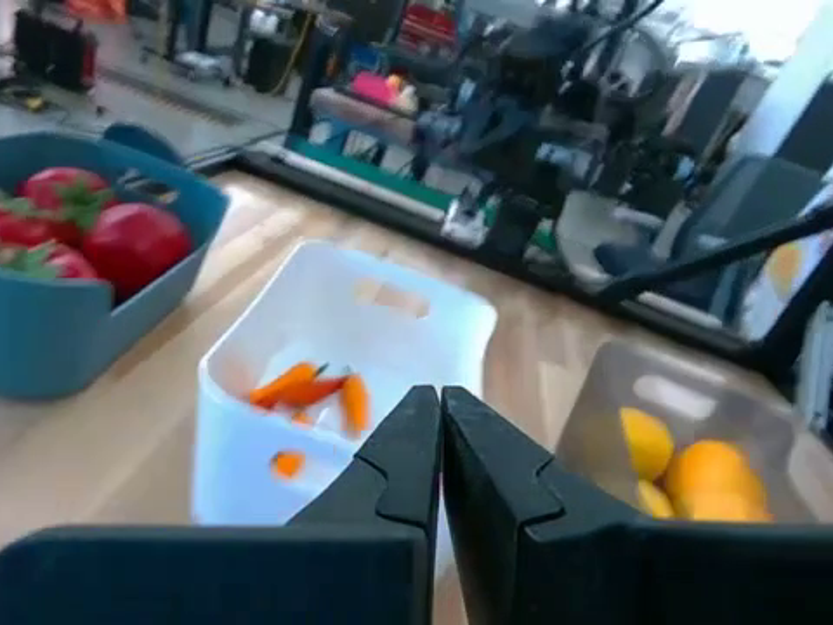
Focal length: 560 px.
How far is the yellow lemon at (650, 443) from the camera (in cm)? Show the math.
Physical span ≈ 4.3 cm
Edge pixels: (641, 410), (659, 475)
Span in the image = sqrt((659 - 641)^2 + (475 - 410)^2) = 67 px
Distance = focal length * physical span / span in the image = 560 * 4.3 / 67 = 35.9 cm
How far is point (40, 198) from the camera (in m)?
0.35
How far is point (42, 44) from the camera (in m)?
3.75
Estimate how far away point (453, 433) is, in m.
0.09
